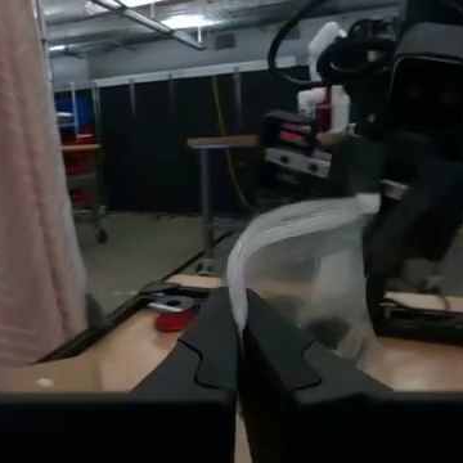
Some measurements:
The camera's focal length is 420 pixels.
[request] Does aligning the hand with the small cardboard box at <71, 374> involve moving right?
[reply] No
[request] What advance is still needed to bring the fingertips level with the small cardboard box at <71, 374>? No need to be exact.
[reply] Approx. 26cm
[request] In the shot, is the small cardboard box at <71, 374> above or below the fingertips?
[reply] Below
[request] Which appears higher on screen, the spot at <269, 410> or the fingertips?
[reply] The fingertips
